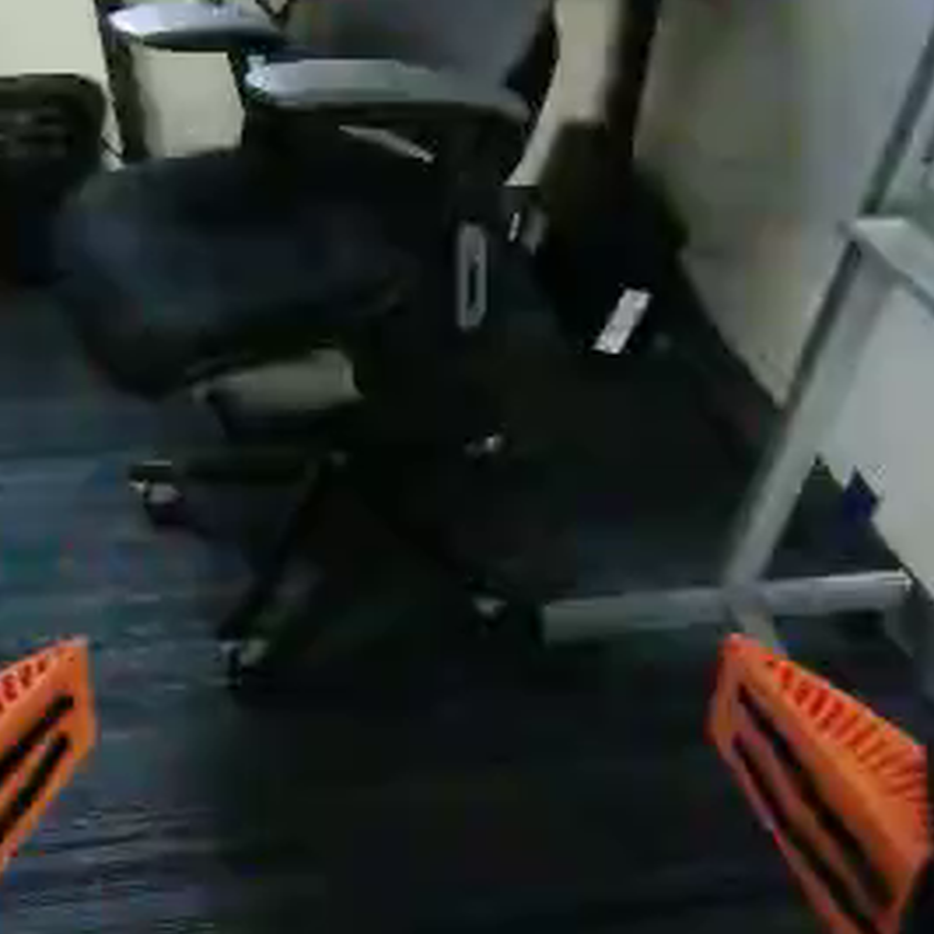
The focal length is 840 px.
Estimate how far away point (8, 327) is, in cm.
181.0
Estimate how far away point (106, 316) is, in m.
0.909
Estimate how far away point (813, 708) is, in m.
0.149
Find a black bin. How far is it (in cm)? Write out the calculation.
Location: (15, 141)
Endpoints: (5, 78), (5, 274)
Size in the image = 274 - 78 = 196 px
Actual size ≈ 41.3 cm
Depth = focal length * actual size / size in the image = 840 * 41.3 / 196 = 177.0 cm
